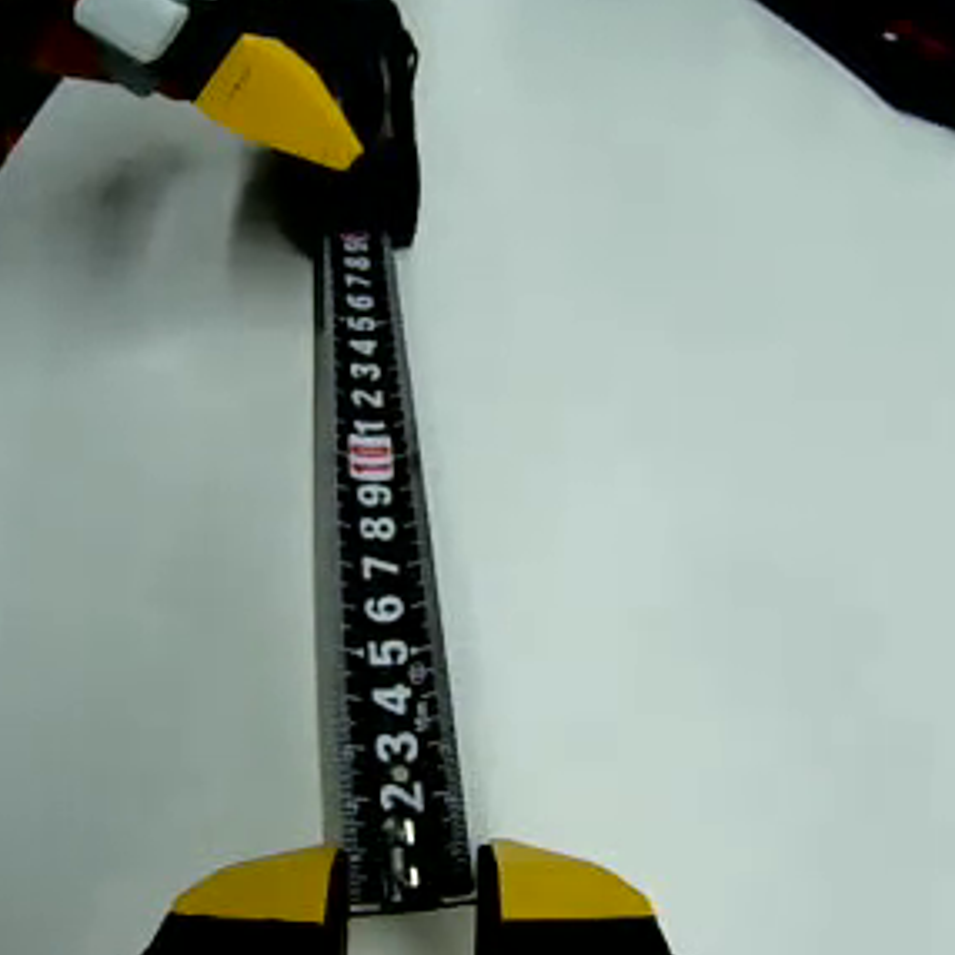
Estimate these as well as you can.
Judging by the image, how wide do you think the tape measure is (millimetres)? 25 mm
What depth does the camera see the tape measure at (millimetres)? 116 mm
